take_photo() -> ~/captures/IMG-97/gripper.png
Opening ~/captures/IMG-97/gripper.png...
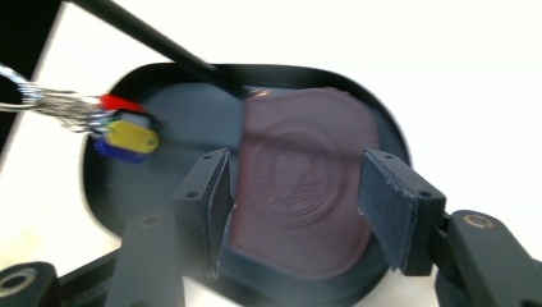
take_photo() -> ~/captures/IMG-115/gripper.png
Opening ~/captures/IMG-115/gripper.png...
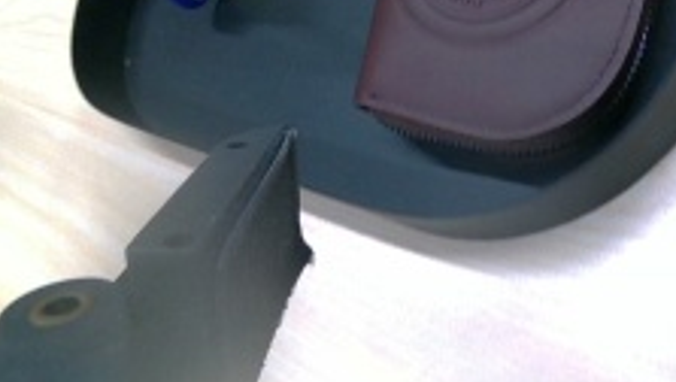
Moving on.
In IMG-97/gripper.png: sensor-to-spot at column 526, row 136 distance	14.2 cm
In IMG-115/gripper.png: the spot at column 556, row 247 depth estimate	18.1 cm
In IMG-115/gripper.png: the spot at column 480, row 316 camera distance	19.0 cm
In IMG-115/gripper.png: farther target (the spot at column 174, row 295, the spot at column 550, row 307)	the spot at column 550, row 307
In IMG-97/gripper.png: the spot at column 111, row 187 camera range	28.4 cm
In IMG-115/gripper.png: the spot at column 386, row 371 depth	20.5 cm
